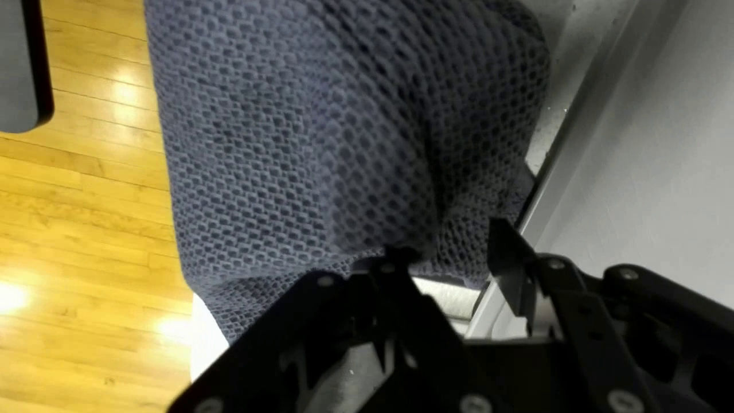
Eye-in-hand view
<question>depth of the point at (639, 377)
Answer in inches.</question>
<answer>2.9 inches</answer>
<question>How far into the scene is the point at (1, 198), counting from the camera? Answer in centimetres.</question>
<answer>126.5 centimetres</answer>
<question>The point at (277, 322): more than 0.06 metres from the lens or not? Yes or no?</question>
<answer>Yes</answer>
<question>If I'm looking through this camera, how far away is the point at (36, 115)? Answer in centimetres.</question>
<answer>26.5 centimetres</answer>
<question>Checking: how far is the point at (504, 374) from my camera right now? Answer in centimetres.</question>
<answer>8.6 centimetres</answer>
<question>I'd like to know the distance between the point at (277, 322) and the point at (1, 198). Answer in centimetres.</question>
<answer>159.8 centimetres</answer>
